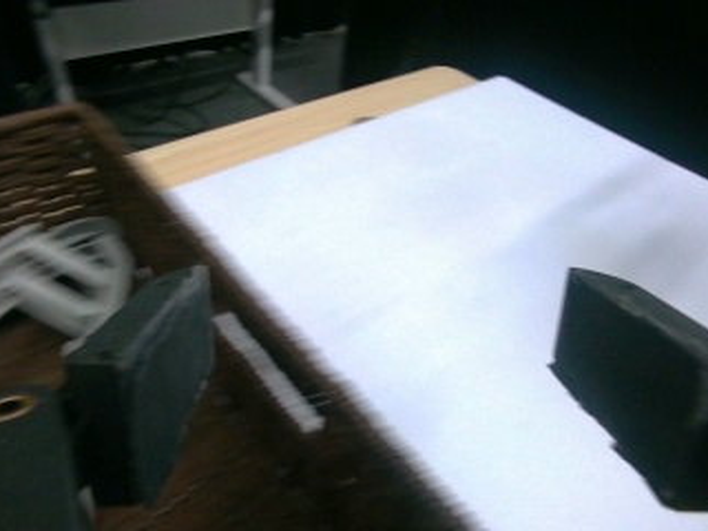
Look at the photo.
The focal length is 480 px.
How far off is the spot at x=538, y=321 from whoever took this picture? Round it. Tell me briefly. The spot at x=538, y=321 sits 0.37 metres from the camera.
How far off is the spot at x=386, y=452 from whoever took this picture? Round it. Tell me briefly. The spot at x=386, y=452 sits 0.16 metres from the camera.
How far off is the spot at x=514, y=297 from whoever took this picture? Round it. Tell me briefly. The spot at x=514, y=297 sits 0.38 metres from the camera.
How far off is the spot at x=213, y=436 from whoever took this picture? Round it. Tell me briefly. The spot at x=213, y=436 sits 0.27 metres from the camera.
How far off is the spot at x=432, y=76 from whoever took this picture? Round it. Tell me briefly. The spot at x=432, y=76 sits 0.71 metres from the camera.
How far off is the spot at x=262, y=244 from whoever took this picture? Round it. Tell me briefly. The spot at x=262, y=244 sits 0.39 metres from the camera.
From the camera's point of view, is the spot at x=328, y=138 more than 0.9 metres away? No
